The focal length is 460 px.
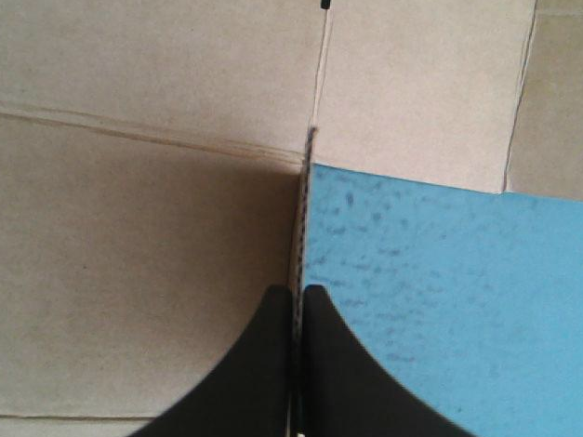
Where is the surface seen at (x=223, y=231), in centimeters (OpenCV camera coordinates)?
(-2.8, 0.5, 18.7)

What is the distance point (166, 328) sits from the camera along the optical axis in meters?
0.19

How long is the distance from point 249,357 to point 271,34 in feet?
0.45

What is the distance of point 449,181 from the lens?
0.22 m

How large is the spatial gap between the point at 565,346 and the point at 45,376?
26.0 centimetres

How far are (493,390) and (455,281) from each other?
68 millimetres

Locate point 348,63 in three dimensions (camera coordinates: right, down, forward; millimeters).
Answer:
(24, -66, 193)

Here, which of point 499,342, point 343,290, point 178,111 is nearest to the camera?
point 178,111

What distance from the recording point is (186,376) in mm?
192

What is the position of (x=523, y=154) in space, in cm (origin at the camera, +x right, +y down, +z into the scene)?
(11.5, -3.2, 22.9)

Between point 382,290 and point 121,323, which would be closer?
point 121,323

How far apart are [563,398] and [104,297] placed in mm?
254

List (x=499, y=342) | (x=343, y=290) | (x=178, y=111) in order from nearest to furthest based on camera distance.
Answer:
(x=178, y=111)
(x=343, y=290)
(x=499, y=342)

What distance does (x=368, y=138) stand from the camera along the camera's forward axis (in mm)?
202

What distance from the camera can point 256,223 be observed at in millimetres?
191

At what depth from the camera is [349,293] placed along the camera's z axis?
0.21 meters

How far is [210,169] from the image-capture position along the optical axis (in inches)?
7.15

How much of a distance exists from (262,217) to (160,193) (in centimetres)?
4.2

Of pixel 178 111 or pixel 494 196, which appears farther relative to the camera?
pixel 494 196

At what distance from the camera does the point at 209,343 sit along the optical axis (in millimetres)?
193

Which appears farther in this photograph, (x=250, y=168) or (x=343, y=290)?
(x=343, y=290)

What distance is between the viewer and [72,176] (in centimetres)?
16.6

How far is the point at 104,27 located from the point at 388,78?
116 mm
